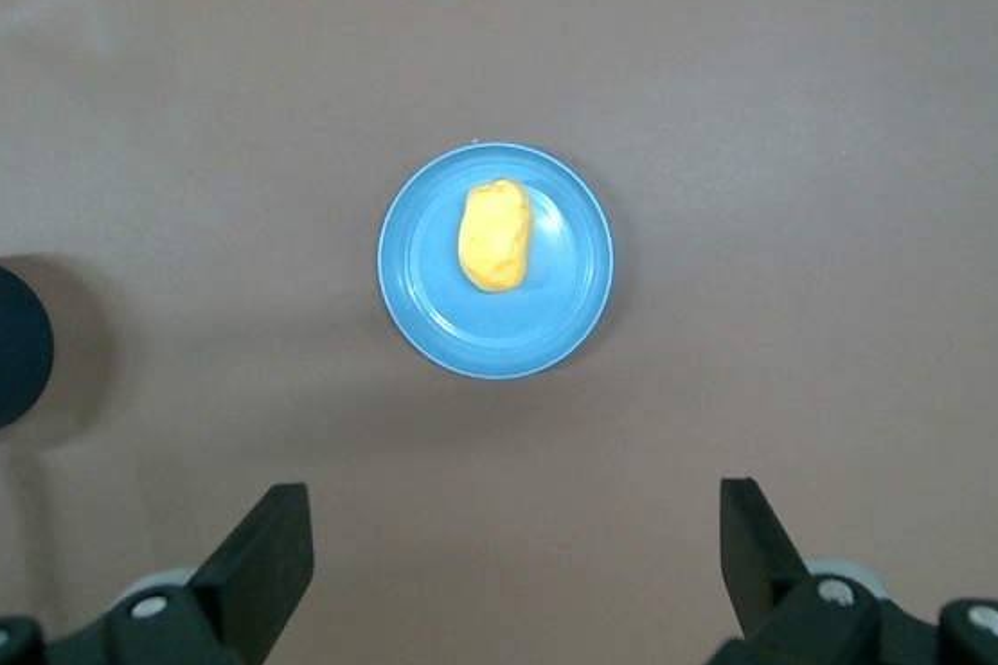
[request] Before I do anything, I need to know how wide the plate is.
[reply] 19.7 centimeters
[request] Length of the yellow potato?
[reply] 9.0 centimeters
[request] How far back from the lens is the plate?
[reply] 59.8 centimeters
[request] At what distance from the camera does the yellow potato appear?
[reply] 55.6 centimeters
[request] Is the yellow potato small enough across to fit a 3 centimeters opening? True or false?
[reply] false
